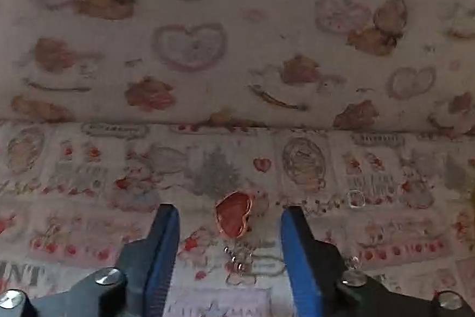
What's the red heart pendant at 232,212's width? A rough figure will do.
=> About 0.02 m.
If I'm looking through this camera, how far away is the red heart pendant at 232,212? A rough figure will do.
=> About 0.17 m.
